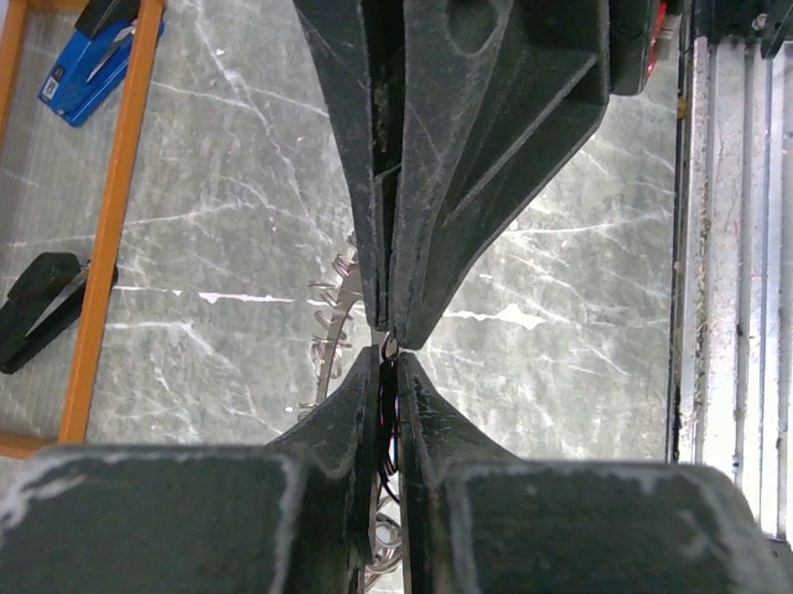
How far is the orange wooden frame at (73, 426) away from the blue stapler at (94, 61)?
37.1 centimeters
